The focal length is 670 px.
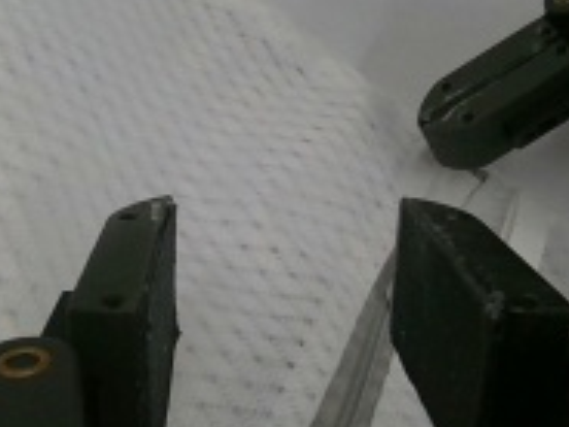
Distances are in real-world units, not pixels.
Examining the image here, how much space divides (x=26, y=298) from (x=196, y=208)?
4.9 cm

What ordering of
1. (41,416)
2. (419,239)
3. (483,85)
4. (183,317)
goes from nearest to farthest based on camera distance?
(41,416), (419,239), (183,317), (483,85)

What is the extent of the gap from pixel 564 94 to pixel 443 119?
0.096ft

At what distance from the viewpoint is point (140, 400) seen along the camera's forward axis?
0.248 ft

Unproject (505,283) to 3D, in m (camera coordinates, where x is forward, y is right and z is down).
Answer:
(0.079, 0.025, 0.008)

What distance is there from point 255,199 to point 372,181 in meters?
0.038

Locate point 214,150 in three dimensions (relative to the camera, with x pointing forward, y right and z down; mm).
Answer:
(184, -20, -17)

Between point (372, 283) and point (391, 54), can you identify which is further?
point (391, 54)

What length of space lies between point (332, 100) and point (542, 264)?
77mm

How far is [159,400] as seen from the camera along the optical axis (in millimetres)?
84

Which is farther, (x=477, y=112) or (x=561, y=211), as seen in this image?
(x=561, y=211)

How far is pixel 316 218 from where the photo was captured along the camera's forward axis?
0.609 feet

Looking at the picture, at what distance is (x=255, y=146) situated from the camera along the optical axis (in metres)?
0.189

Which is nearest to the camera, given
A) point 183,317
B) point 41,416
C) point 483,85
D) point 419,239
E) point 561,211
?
point 41,416

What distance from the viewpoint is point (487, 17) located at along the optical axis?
0.837 feet

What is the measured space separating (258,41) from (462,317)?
145mm

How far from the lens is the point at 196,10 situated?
205mm

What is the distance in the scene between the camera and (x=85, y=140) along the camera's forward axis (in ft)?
0.558

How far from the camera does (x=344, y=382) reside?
6.54 inches

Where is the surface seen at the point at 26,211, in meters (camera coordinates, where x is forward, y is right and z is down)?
(0.155, -0.062, 0.000)

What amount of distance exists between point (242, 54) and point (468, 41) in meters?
0.088

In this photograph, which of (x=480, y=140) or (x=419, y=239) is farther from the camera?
(x=480, y=140)

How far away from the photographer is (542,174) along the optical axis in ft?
0.746
